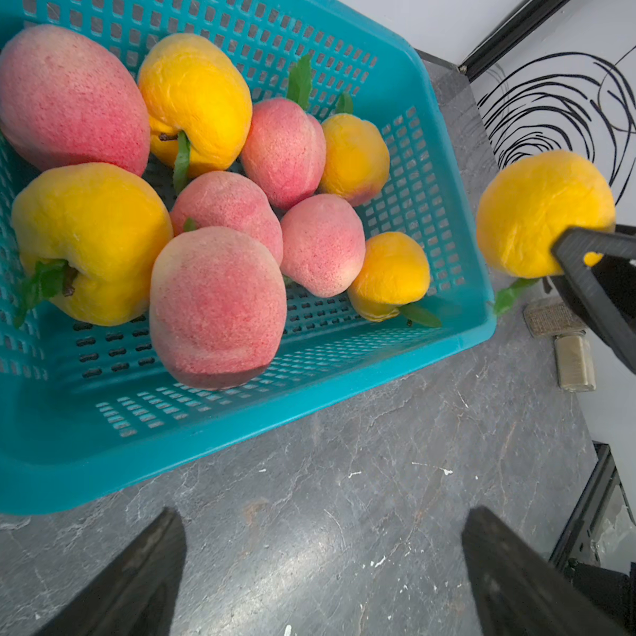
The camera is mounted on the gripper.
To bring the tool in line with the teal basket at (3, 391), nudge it left.
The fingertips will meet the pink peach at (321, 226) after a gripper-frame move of 0.1 cm to the left, 2.8 cm up and 20.0 cm forward.
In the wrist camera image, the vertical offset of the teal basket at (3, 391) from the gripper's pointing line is 0.7 cm up.
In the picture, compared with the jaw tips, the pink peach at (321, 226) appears higher.
